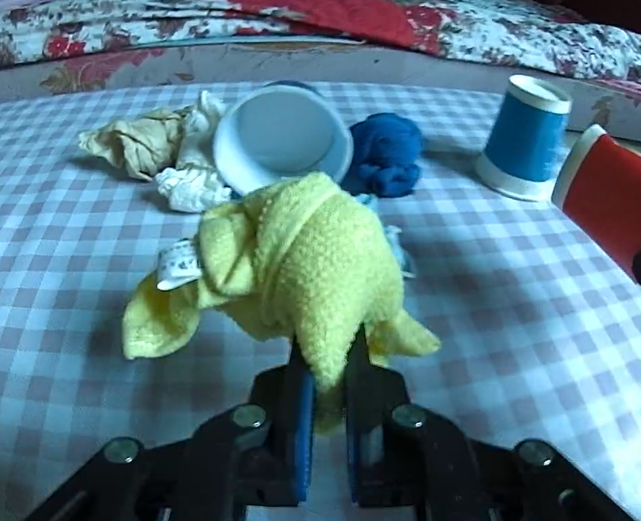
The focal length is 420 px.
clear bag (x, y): no clear bag in this image
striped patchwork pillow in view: no
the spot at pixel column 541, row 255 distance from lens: 0.254 metres
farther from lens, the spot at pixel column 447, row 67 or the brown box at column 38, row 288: brown box not found
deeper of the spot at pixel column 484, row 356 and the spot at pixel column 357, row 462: the spot at pixel column 484, row 356
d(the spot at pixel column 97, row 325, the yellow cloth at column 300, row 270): 0.143 metres
